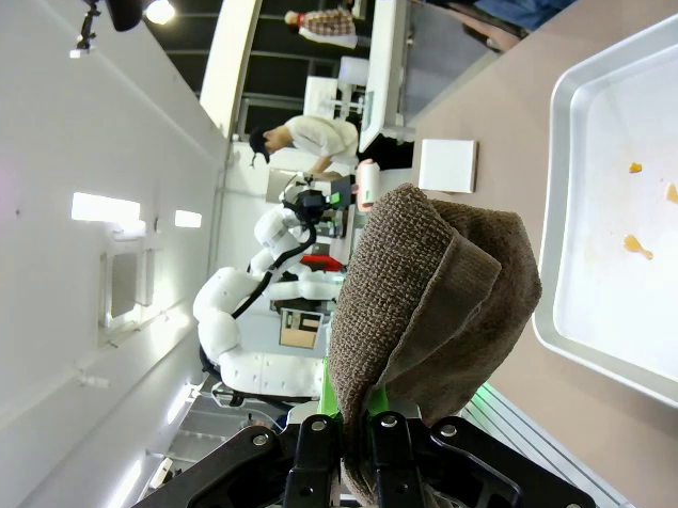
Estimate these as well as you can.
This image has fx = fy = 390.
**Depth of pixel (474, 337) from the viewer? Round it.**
14 centimetres

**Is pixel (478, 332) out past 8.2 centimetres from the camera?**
yes

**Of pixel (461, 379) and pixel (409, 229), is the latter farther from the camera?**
no

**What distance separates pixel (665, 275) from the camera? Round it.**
28 centimetres

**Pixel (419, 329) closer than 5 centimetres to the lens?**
no

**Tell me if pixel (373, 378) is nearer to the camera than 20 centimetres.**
yes

